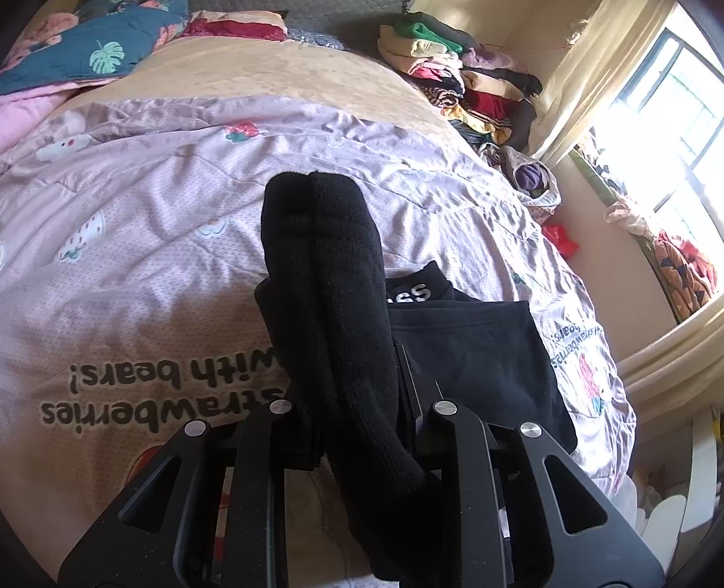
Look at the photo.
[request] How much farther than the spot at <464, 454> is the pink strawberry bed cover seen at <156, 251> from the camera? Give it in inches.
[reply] 5.5 inches
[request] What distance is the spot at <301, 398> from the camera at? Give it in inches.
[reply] 3.4 inches
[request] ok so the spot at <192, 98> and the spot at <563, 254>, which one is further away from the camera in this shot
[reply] The spot at <563, 254>
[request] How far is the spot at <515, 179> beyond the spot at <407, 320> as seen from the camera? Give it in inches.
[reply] 39.6 inches
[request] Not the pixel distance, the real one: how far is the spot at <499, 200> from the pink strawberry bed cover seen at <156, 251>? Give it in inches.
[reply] 24.7 inches
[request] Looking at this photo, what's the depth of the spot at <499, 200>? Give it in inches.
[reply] 21.8 inches
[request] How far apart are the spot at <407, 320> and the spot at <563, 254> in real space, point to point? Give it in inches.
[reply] 62.8 inches
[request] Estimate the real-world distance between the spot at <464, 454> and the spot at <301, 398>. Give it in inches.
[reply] 2.1 inches
